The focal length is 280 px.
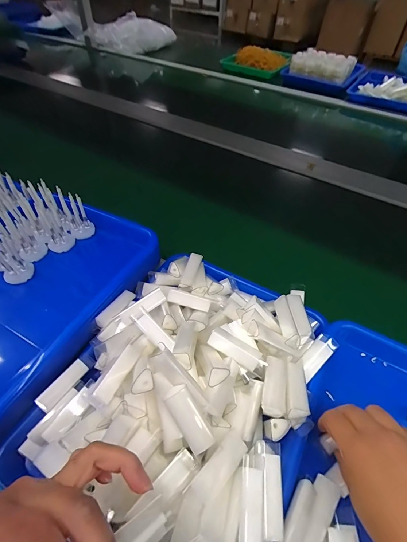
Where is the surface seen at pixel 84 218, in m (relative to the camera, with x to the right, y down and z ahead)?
(-0.185, -0.082, 0.443)

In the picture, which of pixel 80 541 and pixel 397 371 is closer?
pixel 80 541

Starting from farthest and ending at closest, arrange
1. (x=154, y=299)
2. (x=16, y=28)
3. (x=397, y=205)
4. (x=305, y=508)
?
(x=16, y=28), (x=397, y=205), (x=154, y=299), (x=305, y=508)

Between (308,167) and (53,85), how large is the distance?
3.055ft

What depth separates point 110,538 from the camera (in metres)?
0.148

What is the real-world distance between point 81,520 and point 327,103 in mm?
1242

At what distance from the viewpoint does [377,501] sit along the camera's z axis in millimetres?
203

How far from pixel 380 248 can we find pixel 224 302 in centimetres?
49.0

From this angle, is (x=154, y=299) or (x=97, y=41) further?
(x=97, y=41)

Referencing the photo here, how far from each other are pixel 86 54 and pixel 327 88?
1.164 metres

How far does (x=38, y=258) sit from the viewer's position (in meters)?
0.417

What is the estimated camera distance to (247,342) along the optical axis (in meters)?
0.301

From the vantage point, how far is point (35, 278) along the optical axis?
39.5cm

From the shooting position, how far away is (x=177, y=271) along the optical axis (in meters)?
0.388

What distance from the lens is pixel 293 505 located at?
0.779 ft

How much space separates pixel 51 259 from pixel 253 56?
1188 mm

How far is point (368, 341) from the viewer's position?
0.361 meters

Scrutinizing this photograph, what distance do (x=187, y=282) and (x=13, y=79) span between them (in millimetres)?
1109

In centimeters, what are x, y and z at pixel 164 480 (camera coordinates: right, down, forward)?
(-3.1, 16.6, 22.5)

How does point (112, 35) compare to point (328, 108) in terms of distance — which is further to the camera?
point (112, 35)

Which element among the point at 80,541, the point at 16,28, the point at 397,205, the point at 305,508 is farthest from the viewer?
the point at 16,28

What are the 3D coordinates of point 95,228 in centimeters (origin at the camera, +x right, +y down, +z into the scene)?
(-17.5, -6.8, 45.9)

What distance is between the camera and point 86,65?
59.55 inches
